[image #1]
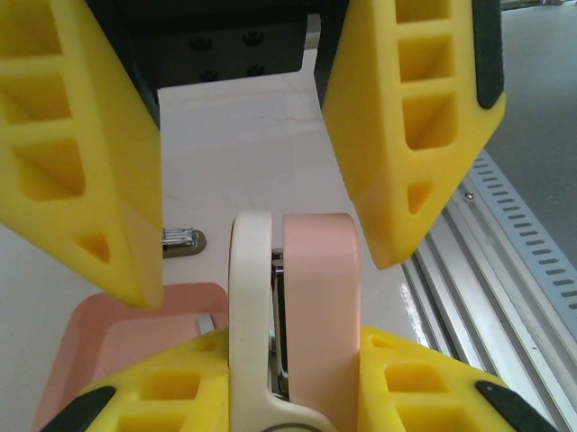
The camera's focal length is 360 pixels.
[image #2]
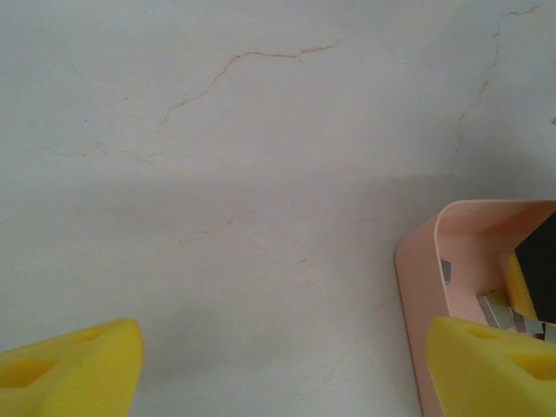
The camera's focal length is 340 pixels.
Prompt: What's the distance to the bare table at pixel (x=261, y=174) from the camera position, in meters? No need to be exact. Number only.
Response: 0.19

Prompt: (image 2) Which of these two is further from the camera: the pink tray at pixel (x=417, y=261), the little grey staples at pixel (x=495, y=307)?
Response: little grey staples

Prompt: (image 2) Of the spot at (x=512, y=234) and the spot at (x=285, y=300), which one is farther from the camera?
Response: spot at (x=512, y=234)

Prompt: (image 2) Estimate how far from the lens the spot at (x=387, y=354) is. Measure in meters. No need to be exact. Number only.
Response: 0.17

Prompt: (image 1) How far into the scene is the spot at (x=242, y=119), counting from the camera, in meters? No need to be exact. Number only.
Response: 0.50

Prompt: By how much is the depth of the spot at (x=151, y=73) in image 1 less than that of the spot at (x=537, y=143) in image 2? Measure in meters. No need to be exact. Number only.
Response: 0.14

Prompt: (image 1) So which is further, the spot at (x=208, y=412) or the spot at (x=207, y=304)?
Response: spot at (x=207, y=304)

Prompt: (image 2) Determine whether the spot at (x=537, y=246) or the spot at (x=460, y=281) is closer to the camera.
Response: spot at (x=537, y=246)

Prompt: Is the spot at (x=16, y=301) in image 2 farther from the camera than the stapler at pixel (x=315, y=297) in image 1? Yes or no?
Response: Yes

